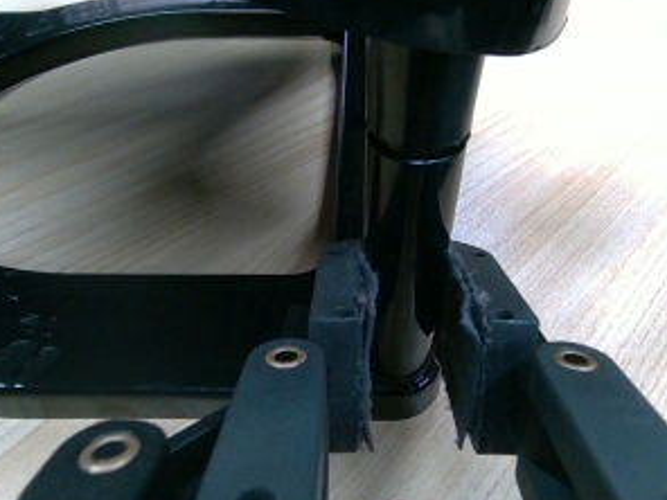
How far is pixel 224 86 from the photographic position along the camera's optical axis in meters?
0.24

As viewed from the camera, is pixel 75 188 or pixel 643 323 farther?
pixel 75 188

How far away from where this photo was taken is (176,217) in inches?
6.98

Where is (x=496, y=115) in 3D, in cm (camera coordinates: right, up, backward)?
(7.5, 6.1, -22.0)

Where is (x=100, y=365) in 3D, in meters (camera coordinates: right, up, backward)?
(-0.046, -0.023, -0.099)

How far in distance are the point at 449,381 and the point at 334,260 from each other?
31mm

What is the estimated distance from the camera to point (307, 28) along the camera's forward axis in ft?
0.91

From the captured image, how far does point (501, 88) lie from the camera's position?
0.24m

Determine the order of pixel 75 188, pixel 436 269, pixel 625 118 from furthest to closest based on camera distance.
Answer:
pixel 625 118 > pixel 75 188 > pixel 436 269

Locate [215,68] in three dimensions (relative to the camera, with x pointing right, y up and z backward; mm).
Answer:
(-61, 94, -255)

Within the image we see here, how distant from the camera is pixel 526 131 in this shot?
0.21 metres

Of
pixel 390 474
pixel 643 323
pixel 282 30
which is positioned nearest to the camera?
pixel 390 474

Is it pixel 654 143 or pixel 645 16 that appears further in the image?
pixel 645 16

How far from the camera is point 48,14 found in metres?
0.26

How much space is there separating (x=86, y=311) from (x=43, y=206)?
0.09 m

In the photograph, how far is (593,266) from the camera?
15.6cm

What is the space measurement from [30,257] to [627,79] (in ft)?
0.90

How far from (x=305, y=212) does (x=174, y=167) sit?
0.06 m

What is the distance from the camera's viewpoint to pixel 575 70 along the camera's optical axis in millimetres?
247

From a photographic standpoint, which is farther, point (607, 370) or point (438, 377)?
point (438, 377)

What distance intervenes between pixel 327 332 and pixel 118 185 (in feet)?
0.47

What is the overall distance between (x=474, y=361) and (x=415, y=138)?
0.119 feet

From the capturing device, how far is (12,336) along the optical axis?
0.11 m
